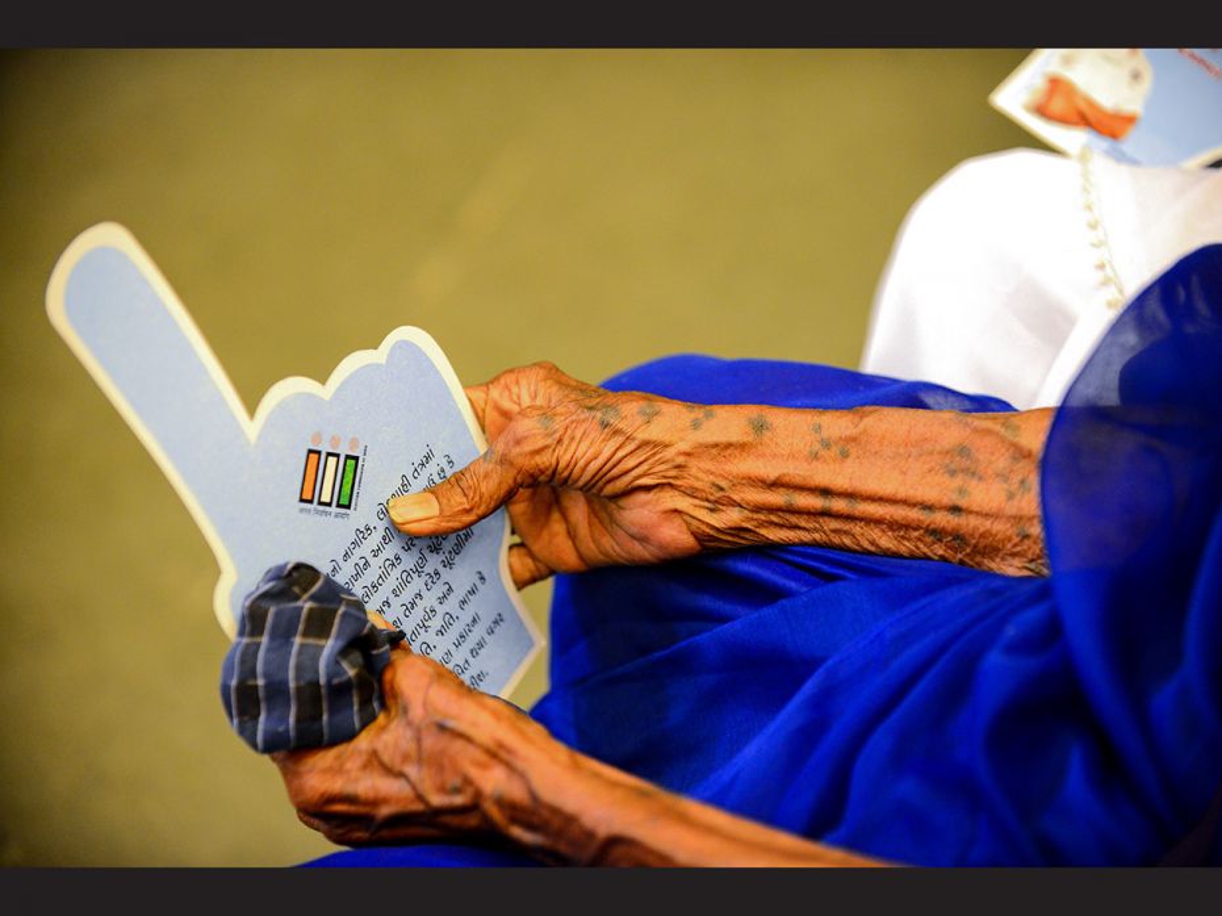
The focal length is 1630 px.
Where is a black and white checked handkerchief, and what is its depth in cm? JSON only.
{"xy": [304, 663], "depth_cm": 65.4}
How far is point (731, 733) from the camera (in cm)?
77.1
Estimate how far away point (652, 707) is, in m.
0.801
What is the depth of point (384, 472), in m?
0.736
